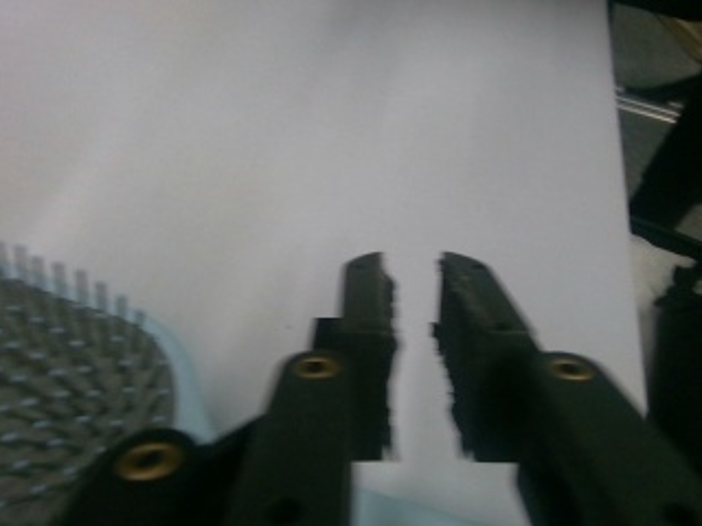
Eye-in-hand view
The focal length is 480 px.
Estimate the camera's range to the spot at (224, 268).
17.5 cm
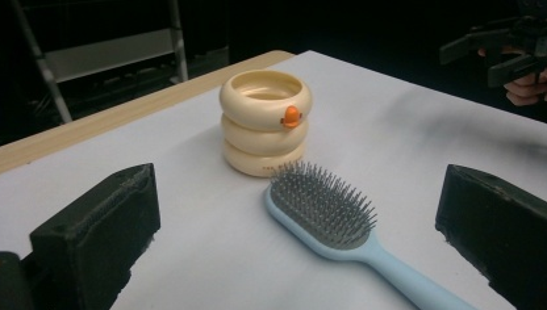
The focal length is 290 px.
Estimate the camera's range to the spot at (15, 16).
119.7 cm
